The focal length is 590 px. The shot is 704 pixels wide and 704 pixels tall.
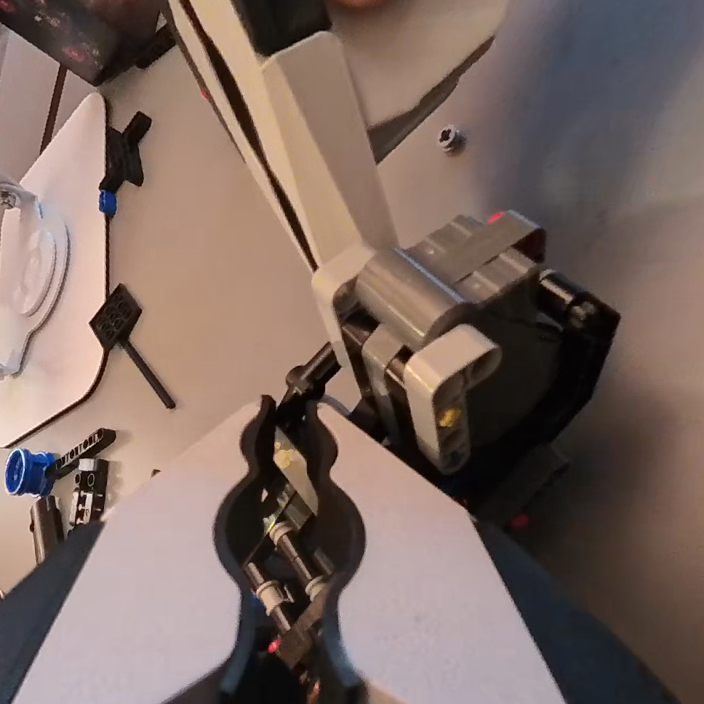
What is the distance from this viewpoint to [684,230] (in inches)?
6.62

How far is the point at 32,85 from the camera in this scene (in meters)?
0.541

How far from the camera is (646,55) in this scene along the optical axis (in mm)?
190

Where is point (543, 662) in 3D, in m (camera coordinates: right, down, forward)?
(0.023, 0.039, 0.068)

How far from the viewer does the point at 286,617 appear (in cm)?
14.5

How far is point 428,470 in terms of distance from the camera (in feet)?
0.422

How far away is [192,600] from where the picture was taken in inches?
2.87

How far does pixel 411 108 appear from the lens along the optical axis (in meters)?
0.135

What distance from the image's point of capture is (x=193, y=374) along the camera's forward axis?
0.284 meters

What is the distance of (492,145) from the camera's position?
21.4 centimetres
